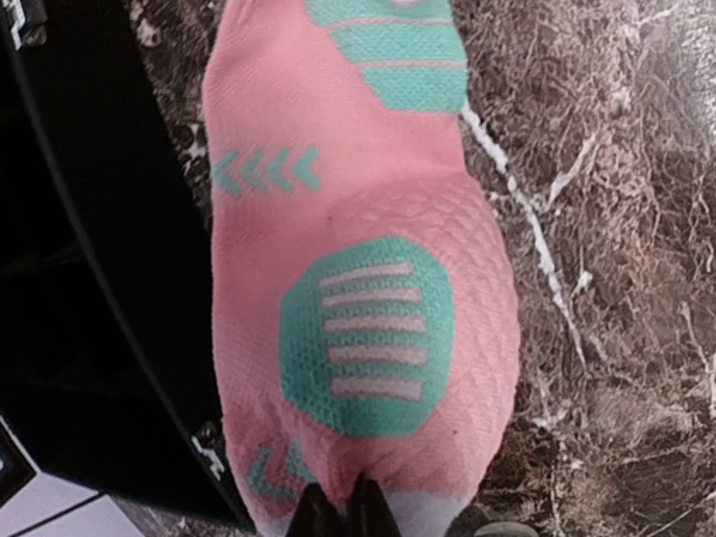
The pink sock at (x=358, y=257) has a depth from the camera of 11 cm.
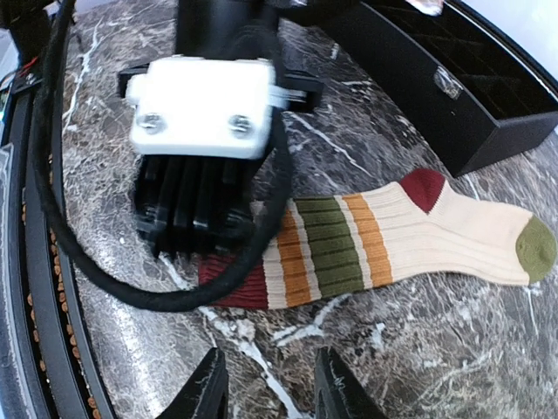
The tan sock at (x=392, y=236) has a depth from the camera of 21 cm.
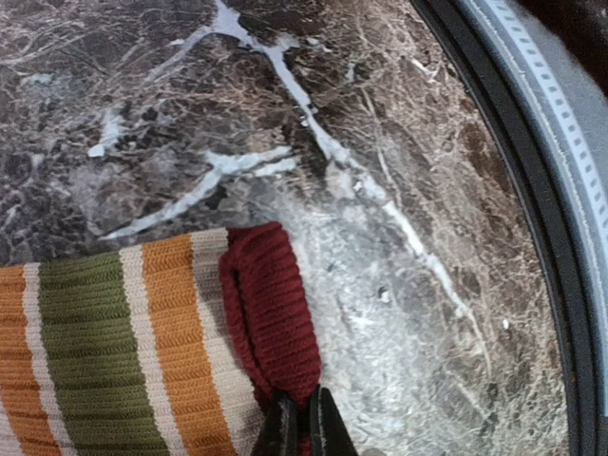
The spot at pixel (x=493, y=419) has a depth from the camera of 12 cm.
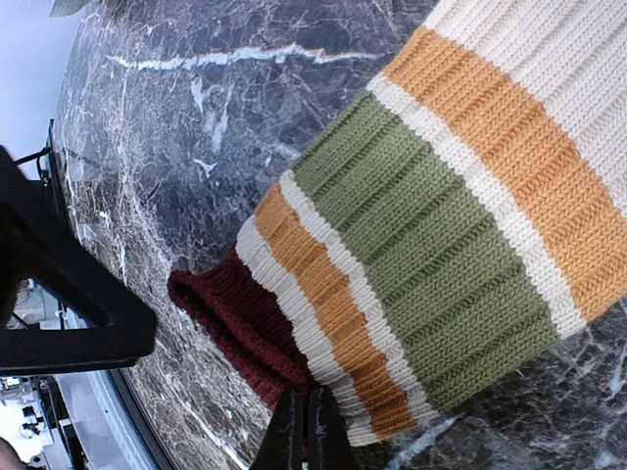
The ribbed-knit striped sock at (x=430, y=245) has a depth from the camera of 7 cm.
